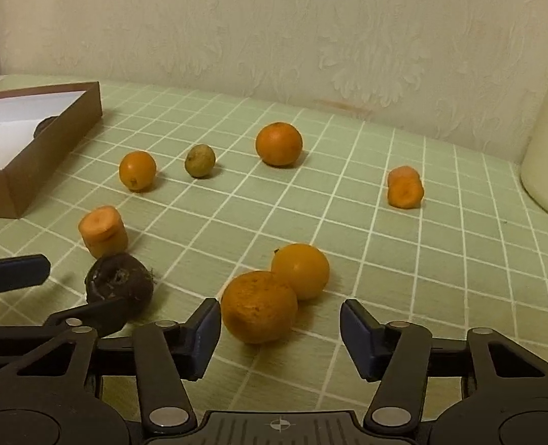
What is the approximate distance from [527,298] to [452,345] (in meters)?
0.199

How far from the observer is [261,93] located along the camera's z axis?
1.647 feet

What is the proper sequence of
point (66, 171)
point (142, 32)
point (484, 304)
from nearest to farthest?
point (484, 304) < point (66, 171) < point (142, 32)

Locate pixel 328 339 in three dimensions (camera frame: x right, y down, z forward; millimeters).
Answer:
(30, 65, 205)

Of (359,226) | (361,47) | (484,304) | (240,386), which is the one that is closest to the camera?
(240,386)

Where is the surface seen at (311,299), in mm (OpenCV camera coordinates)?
(23, 47, 227)

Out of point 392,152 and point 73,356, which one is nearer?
point 73,356

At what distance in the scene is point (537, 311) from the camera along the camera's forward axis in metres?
0.219

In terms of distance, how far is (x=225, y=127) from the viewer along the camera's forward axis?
41.1 cm

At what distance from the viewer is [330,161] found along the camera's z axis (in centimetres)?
36.2

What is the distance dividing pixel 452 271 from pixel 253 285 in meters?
0.151

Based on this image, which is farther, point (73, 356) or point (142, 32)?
point (142, 32)

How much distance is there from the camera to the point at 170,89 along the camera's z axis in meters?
0.494

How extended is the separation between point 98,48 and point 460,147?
575 mm

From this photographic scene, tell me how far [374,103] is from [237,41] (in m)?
0.200

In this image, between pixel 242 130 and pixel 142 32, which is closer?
pixel 242 130

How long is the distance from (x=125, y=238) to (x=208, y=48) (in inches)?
13.93

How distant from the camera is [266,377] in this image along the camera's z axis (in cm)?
18.3

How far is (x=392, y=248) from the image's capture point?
0.880ft

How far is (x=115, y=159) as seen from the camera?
0.347 m

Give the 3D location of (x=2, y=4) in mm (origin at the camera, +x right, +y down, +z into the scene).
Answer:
(-579, -455, 548)

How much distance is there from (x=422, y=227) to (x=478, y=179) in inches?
5.14

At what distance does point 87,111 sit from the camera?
0.381 metres
